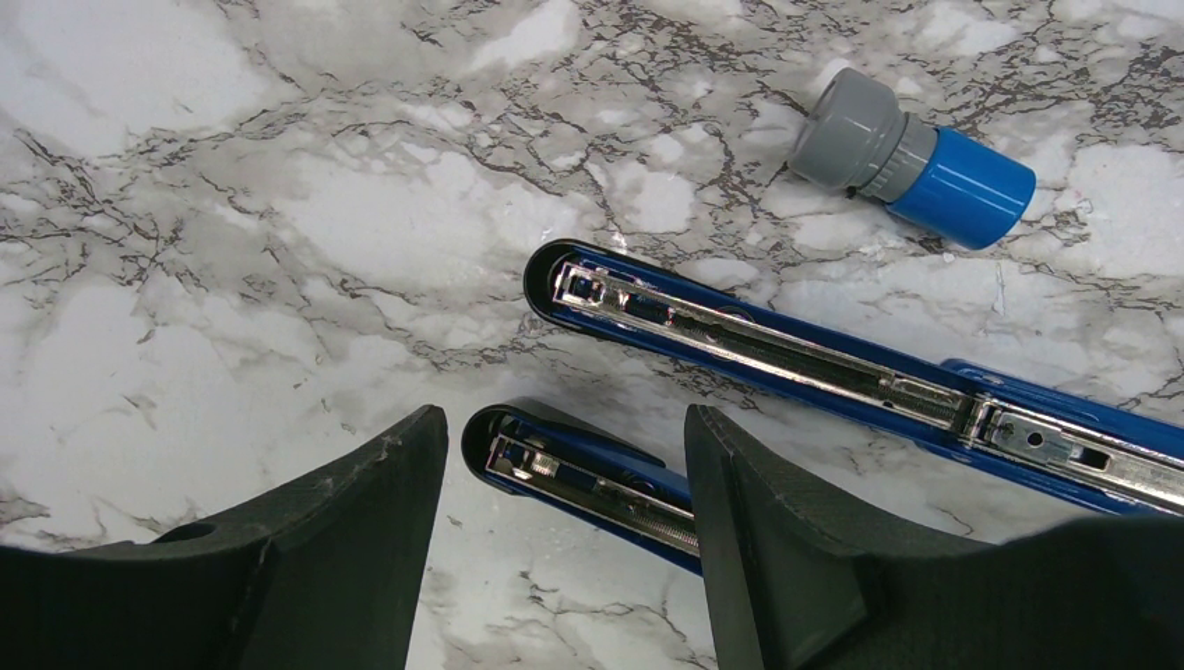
Input: Please tell me the depth of the blue-capped grey cylinder as seen from the camera.
A) 17.0 cm
B) 34.6 cm
Output: A
Input: The blue-capped grey cylinder — how long is it?
A) 12.5 cm
B) 3.5 cm
C) 1.8 cm
D) 6.6 cm
Output: D
